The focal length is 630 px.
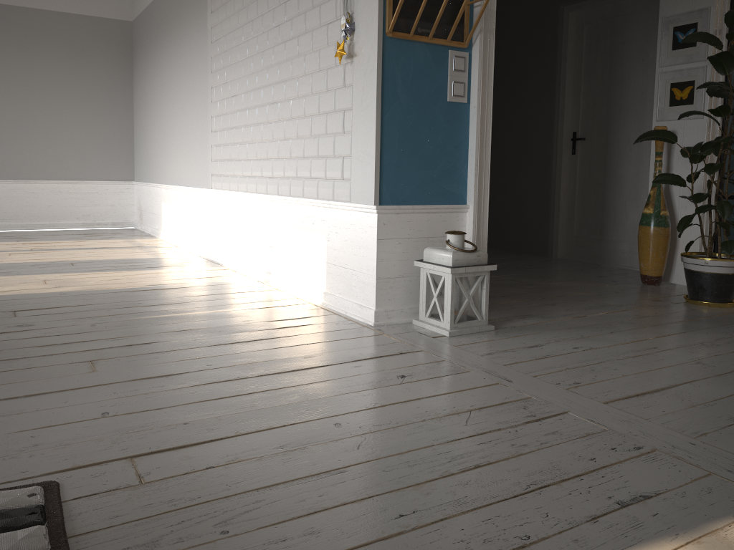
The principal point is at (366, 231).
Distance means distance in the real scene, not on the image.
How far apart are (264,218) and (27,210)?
4.70 meters

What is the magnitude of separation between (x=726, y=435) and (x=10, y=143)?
7.87 m

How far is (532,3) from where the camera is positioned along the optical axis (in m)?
6.05

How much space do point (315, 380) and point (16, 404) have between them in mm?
964

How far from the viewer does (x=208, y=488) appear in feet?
4.90

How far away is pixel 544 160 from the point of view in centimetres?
598

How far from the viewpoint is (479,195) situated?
3372mm

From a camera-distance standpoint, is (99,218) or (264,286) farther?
(99,218)

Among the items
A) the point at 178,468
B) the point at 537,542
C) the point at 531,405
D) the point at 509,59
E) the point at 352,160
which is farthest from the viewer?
the point at 509,59

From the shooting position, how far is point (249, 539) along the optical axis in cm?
129

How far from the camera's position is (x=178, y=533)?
4.28 ft

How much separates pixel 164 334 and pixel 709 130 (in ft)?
12.5

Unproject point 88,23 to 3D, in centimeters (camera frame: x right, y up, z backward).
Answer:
(-342, 255, -779)

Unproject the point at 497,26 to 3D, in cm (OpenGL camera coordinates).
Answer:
(133, 209, -648)

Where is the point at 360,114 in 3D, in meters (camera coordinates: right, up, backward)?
(-0.03, 0.58, -3.16)

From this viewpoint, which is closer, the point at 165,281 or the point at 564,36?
the point at 165,281

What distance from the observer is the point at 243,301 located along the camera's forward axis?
3.65 metres

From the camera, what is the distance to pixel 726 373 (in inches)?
97.7

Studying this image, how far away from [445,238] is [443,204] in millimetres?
178

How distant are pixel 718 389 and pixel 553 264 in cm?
323

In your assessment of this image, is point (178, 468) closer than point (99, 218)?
Yes

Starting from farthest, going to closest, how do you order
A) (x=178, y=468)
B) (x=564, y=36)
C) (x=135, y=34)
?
(x=135, y=34) > (x=564, y=36) > (x=178, y=468)

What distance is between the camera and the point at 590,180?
568 cm
